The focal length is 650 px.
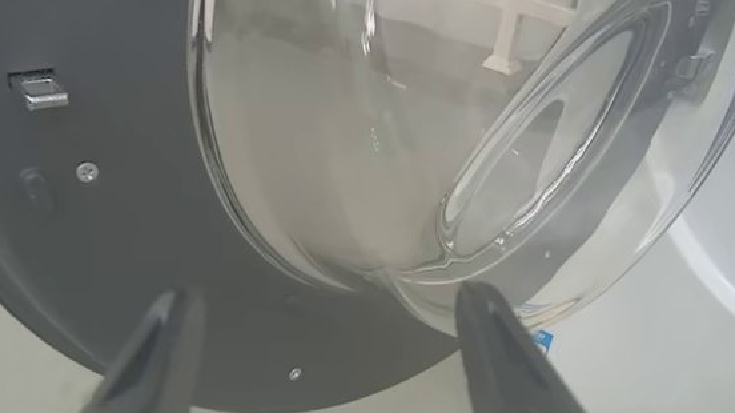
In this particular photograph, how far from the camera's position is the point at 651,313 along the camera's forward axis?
598mm

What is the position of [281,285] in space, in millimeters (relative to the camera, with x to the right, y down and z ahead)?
(-42, 39, 311)

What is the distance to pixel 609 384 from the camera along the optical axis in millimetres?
654

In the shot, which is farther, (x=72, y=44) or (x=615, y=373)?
(x=615, y=373)

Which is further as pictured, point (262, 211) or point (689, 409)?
point (689, 409)

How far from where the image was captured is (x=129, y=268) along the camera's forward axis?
0.865 ft

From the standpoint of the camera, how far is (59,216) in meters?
0.240

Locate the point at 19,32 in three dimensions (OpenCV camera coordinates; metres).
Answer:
(-0.114, -0.057, 0.208)

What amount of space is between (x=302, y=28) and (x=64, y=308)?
0.484 feet

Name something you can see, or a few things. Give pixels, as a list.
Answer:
- door (349,40)

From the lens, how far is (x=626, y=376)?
2.096ft

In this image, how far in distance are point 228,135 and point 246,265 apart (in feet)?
0.218

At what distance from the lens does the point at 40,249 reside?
0.793 feet

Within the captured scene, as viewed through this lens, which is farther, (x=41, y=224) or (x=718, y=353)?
(x=718, y=353)

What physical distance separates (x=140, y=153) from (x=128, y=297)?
6.5 centimetres

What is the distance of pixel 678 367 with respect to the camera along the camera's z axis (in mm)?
600

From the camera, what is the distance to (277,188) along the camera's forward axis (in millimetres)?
279

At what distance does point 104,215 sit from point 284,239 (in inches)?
3.16
